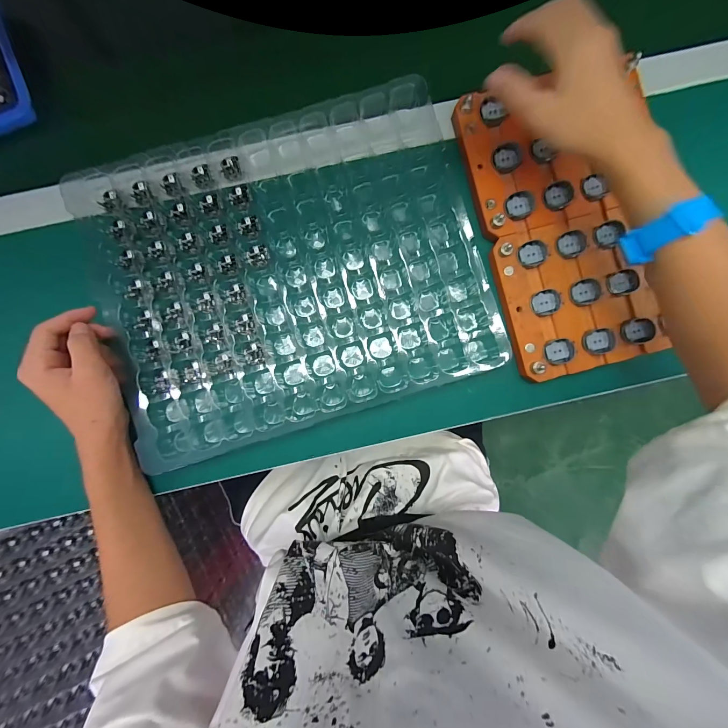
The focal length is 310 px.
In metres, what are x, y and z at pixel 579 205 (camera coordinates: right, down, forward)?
(0.217, -0.159, 0.315)

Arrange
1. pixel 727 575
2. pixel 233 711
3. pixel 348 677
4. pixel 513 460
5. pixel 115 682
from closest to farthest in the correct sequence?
pixel 727 575 → pixel 233 711 → pixel 348 677 → pixel 115 682 → pixel 513 460

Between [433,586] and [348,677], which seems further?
[433,586]

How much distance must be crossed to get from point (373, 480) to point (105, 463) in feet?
0.985

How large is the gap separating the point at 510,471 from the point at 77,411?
1121mm

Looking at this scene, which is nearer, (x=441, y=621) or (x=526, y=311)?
(x=441, y=621)

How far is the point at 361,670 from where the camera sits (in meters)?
0.217

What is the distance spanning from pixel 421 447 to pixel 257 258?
0.344 metres

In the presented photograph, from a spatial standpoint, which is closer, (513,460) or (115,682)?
(115,682)

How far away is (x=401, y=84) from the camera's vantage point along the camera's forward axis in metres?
0.305

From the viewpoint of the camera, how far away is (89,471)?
0.894 ft

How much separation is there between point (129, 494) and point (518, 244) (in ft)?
1.453

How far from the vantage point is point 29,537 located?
0.426 metres

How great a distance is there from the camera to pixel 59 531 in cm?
42.4

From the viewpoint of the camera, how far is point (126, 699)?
230mm

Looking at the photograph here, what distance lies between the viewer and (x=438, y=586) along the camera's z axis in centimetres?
24.5

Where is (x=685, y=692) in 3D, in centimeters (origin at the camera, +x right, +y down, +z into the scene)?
(13.8, 14.1, 13.5)

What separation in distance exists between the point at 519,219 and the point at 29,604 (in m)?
0.766

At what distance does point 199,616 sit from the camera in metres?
0.295

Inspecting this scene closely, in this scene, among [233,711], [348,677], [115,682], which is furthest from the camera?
[115,682]

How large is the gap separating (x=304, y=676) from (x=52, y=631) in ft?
1.458

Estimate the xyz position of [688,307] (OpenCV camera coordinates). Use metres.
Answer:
(0.241, -0.042, 0.234)

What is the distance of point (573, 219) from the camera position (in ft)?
1.039
